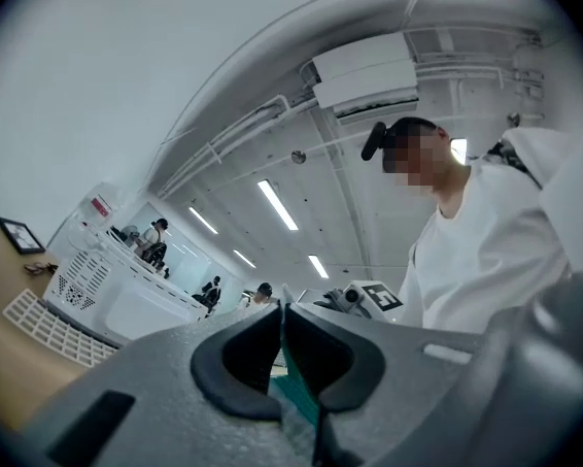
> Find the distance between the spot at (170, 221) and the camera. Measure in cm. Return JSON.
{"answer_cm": 425}
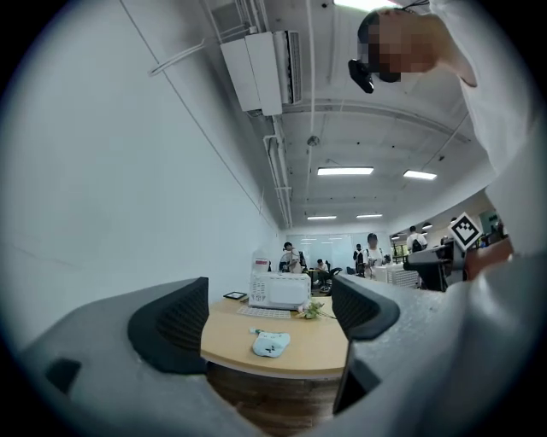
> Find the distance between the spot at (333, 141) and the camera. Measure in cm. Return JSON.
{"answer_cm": 257}
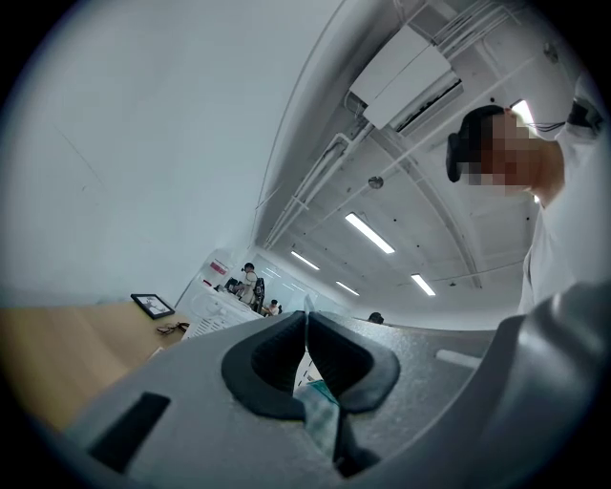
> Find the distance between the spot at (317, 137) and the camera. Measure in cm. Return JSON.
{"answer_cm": 186}
